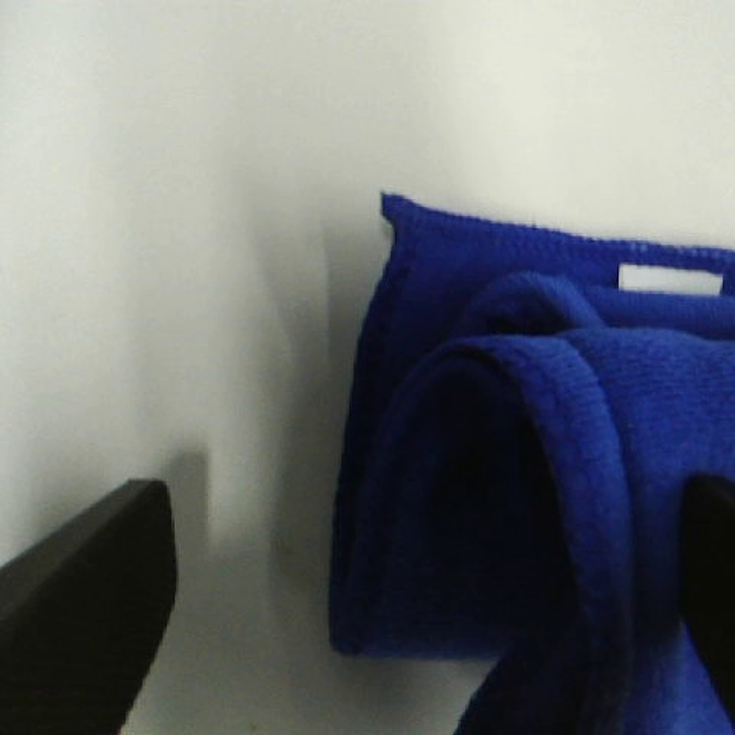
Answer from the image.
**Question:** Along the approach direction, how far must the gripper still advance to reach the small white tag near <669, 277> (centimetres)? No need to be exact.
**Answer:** 7 centimetres

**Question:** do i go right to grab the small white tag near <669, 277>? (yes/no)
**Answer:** yes

